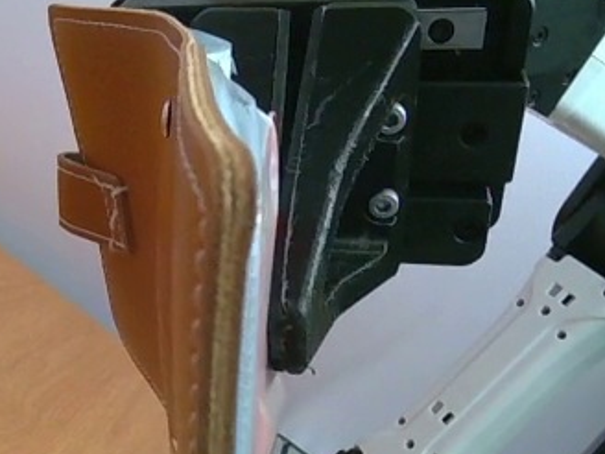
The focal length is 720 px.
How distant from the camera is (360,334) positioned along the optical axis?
812mm

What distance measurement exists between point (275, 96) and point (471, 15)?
5.7cm

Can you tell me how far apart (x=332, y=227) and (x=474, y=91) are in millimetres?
73

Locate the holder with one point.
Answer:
(170, 292)

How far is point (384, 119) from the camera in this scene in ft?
0.462

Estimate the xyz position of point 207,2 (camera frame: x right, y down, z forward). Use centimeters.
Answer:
(-2.1, -4.8, 15.7)

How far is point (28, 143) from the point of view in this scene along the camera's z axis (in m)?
0.805

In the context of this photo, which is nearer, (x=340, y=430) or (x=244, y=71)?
(x=244, y=71)

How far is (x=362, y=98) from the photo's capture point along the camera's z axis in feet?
0.452

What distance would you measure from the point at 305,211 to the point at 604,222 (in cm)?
39.3

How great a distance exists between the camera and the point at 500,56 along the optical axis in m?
0.178

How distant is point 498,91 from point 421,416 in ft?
1.128

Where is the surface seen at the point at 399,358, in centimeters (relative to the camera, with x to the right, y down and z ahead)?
(10.5, 14.6, 81.3)

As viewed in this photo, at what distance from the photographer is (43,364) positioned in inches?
24.92

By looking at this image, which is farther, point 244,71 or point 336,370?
point 336,370

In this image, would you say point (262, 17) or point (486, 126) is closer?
point (262, 17)

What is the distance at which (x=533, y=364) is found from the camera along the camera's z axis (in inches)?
18.26

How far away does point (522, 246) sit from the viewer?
78.2cm
